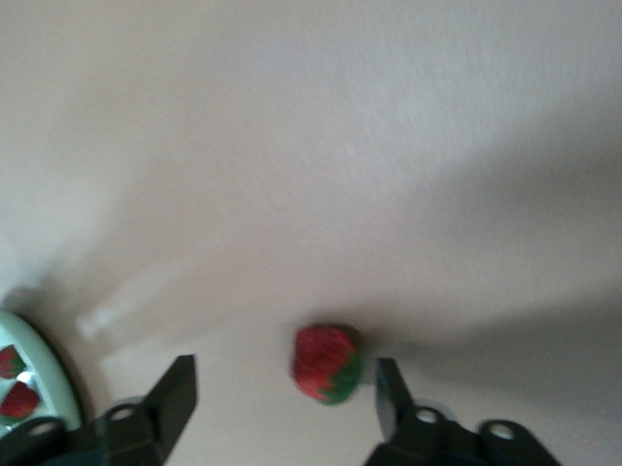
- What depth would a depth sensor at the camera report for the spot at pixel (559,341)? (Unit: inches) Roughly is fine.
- Around 5 inches
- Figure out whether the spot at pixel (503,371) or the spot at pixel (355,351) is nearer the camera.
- The spot at pixel (503,371)
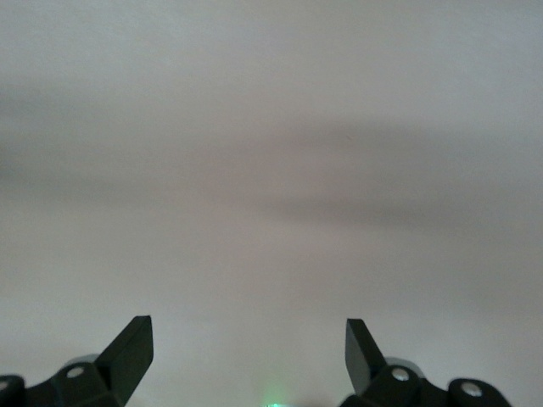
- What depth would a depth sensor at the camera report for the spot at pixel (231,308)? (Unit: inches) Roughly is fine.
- Around 21 inches
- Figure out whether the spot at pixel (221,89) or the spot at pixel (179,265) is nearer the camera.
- The spot at pixel (221,89)
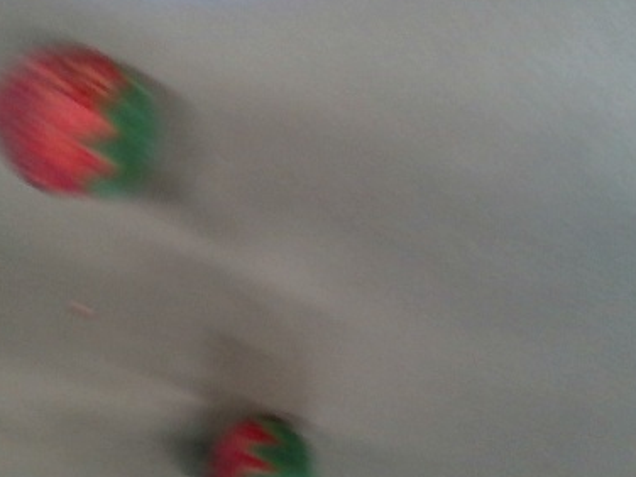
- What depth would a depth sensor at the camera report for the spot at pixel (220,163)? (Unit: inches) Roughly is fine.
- Around 6 inches
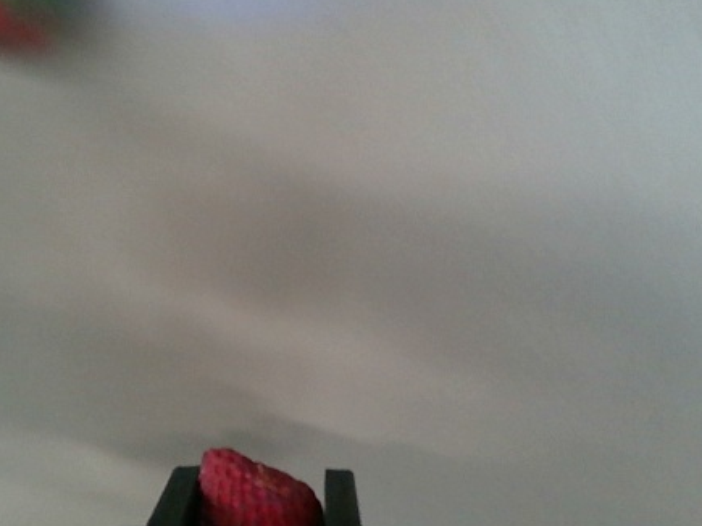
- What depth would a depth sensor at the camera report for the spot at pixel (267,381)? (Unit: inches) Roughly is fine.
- Around 7 inches
